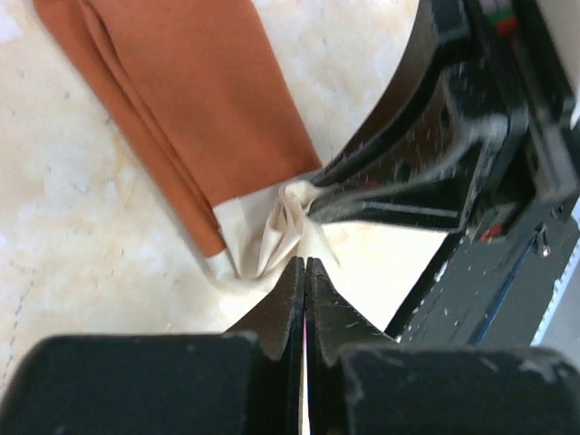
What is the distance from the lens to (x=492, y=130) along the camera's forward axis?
100 mm

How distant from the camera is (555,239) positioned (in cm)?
33.4

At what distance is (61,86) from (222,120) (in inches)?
2.73

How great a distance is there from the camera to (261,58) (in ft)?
0.67

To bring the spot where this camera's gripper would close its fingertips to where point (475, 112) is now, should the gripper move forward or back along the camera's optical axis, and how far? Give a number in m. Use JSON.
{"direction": "back", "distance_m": 0.049}

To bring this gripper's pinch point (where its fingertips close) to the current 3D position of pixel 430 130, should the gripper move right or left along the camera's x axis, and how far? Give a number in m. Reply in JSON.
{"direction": "right", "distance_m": 0.038}

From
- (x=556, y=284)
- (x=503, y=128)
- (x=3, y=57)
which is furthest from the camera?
(x=556, y=284)

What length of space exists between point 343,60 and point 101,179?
0.510ft

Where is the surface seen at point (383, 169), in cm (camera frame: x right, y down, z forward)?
(3.7, -1.8, 15.1)

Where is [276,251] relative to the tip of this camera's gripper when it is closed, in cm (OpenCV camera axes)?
(-1.2, -0.3, 4.1)

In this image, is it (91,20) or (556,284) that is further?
(556,284)

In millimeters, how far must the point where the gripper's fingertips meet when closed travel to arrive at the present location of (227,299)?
67

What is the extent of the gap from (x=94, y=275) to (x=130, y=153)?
5.6cm

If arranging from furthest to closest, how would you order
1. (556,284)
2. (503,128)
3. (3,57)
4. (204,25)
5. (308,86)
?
(556,284) > (308,86) > (204,25) > (3,57) > (503,128)

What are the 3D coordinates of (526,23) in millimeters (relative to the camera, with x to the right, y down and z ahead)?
(65, -54, 104)

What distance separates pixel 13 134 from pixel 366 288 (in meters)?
0.20

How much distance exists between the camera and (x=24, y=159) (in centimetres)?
16.3

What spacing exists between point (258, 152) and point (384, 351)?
0.572 feet

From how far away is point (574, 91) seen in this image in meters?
0.10

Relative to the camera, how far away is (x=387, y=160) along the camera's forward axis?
0.15 m

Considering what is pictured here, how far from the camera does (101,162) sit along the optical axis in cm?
17.6

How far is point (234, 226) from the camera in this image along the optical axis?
7.48 inches

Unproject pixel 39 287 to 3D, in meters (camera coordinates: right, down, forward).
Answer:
(-0.102, 0.029, 0.163)

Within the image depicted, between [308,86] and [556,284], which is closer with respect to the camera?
[308,86]

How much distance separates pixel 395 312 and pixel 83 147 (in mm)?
200

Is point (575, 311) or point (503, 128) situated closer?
point (503, 128)

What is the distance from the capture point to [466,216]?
0.16 m
